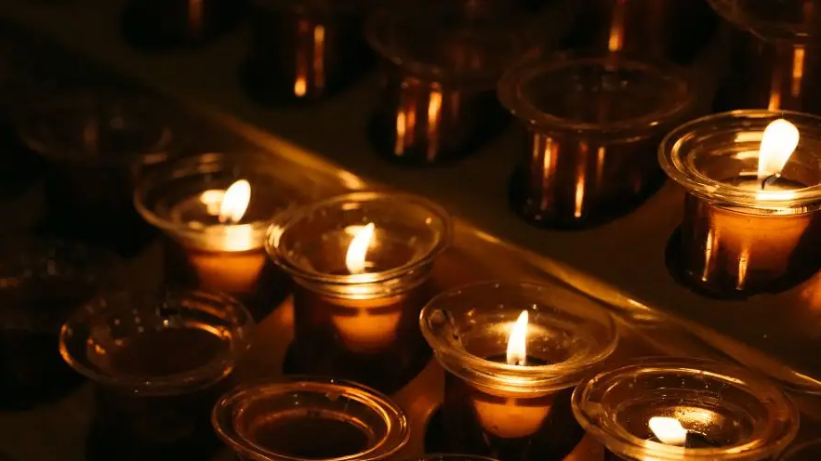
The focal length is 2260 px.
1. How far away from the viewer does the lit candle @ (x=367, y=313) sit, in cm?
70.9 centimeters
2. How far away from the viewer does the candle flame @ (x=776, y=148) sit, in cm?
67.6 centimeters
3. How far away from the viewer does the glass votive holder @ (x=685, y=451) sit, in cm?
62.7 centimeters
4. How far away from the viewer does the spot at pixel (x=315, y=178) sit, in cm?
78.9 centimeters
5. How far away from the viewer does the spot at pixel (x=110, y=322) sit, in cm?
74.3 centimeters
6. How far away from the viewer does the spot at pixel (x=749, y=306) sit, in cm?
68.1 centimeters
